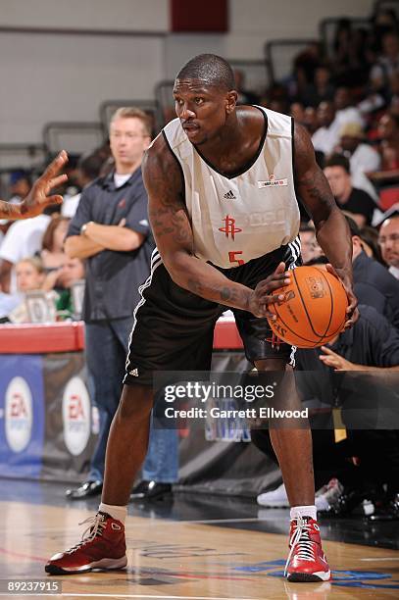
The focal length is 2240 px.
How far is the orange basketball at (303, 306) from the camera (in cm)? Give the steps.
Edge pixels: (306, 264), (306, 348)
Real size ~ 26.2 cm
Apparent size = 348 - 264 = 84 px
Depth = focal length * real size / apparent size = 2240 * 26.2 / 84 = 698.7 cm
